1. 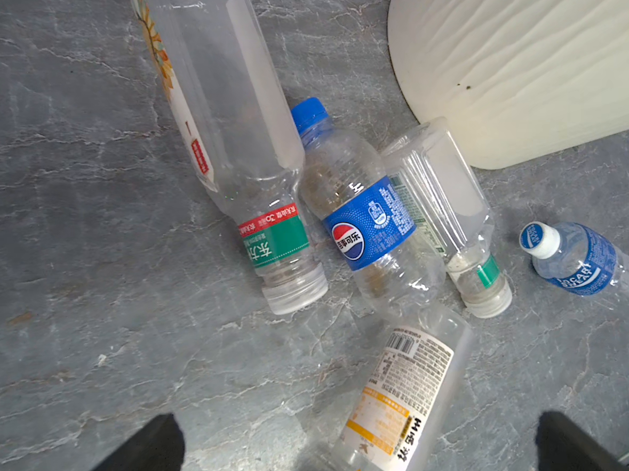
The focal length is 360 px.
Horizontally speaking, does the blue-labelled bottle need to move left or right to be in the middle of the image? Left.
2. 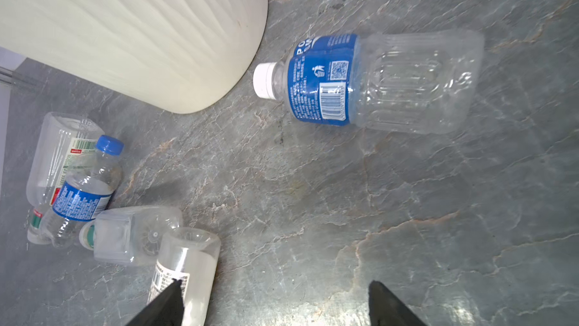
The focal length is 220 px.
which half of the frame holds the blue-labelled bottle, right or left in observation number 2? Left.
